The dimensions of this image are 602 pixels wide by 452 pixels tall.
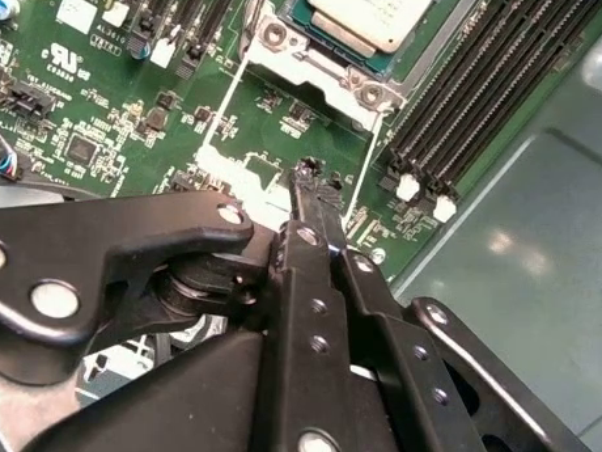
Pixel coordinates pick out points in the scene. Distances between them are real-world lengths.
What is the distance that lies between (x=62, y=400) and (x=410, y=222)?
20.5cm

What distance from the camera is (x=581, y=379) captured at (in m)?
0.15

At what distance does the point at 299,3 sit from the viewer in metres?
0.20

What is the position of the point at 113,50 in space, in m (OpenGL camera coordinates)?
(-0.076, 0.071, -0.206)

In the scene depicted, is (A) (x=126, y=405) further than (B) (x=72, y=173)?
No

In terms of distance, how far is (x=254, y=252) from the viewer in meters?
0.12

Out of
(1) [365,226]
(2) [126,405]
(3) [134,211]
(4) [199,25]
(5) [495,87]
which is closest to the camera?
(2) [126,405]

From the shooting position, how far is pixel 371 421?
8.4 centimetres

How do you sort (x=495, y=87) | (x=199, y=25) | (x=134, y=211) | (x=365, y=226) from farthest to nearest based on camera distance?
(x=365, y=226) > (x=495, y=87) > (x=199, y=25) > (x=134, y=211)

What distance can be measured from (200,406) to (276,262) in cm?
4.6

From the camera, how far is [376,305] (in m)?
0.11

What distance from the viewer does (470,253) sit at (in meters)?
0.23

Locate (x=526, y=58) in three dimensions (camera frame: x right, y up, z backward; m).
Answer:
(0.092, 0.068, -0.217)

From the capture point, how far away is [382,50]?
0.20 meters

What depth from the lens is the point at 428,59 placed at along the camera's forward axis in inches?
8.48

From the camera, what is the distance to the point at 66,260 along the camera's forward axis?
76mm

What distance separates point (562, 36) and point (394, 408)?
0.621ft

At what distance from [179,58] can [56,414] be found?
0.17m

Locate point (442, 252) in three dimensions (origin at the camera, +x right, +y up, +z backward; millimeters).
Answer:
(66, -12, -248)

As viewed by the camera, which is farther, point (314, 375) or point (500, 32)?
point (500, 32)

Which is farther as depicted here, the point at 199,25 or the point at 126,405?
the point at 199,25

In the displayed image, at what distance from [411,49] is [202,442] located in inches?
7.41
